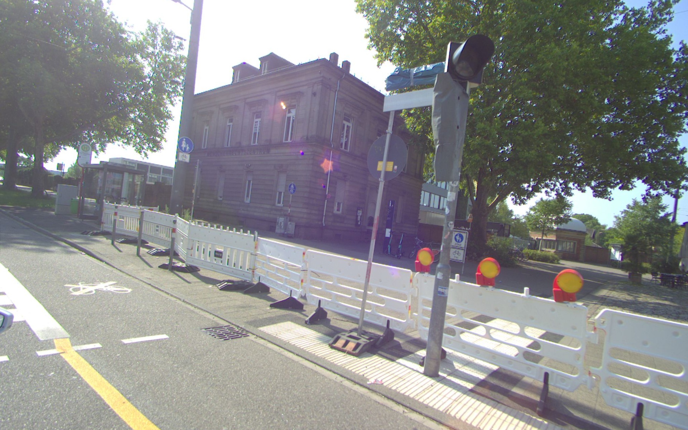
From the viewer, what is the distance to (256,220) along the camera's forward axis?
2309 cm

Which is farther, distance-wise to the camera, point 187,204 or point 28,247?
point 187,204

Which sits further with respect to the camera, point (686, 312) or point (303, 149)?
point (303, 149)

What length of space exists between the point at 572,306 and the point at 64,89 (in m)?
27.9

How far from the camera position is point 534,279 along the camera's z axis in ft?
54.7

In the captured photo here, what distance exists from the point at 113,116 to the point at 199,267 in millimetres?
27068

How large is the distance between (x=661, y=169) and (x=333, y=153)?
1950cm

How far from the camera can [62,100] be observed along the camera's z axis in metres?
21.2

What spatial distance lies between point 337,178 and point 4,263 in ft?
54.3

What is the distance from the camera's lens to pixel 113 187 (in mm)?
17541

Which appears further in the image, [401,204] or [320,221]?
[401,204]

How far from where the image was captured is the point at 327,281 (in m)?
8.84

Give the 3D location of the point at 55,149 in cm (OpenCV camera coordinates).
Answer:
(-4966, -1233, 6050)

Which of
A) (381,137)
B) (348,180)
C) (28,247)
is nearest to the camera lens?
(381,137)

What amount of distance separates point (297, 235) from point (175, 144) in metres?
8.69

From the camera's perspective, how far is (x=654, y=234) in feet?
119

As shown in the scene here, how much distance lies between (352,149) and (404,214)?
26.2 feet

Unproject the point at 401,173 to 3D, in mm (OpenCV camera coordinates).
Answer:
(719, -629, 4536)

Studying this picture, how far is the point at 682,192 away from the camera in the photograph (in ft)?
69.2

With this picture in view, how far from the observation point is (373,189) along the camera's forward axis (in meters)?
26.3

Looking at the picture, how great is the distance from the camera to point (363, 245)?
20.9 meters

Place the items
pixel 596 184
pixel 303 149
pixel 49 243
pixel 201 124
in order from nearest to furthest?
1. pixel 49 243
2. pixel 303 149
3. pixel 596 184
4. pixel 201 124

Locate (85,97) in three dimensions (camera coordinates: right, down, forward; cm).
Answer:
(-1722, -808, 2338)
